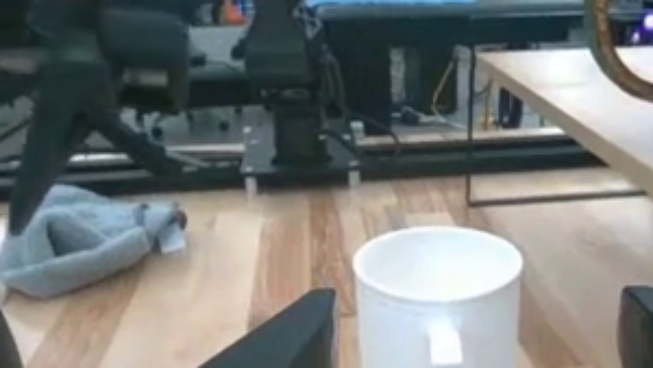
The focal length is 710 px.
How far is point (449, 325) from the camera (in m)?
0.328
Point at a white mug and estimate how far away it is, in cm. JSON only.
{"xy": [436, 273], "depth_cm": 40.0}
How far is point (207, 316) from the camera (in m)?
0.498
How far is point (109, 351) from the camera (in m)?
0.457
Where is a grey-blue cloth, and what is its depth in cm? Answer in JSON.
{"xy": [92, 234], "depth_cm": 54.7}
